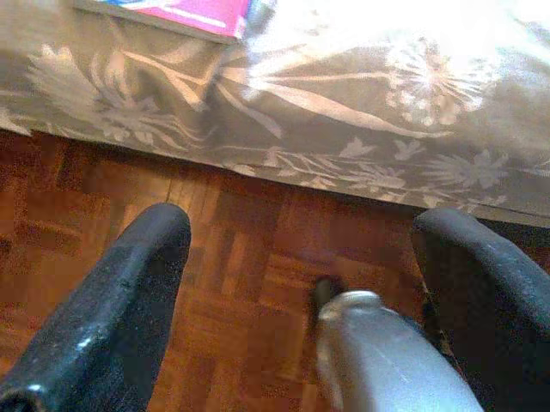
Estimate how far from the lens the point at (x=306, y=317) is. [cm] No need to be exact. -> 70 cm
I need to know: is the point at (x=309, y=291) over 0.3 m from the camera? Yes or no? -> yes
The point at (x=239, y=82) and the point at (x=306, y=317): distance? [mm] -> 547 mm
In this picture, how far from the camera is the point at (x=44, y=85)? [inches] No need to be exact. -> 12 in
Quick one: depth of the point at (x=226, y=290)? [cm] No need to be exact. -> 70 cm
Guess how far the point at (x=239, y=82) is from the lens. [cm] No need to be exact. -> 27 cm
